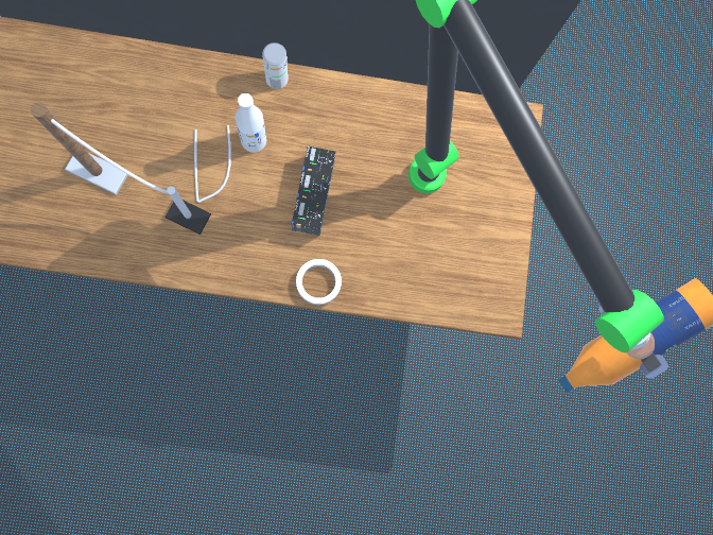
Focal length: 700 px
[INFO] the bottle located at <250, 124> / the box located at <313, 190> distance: 0.7 feet.
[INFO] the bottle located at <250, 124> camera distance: 4.9 feet.
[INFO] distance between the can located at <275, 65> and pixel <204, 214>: 1.2 feet.
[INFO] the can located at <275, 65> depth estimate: 5.1 feet.
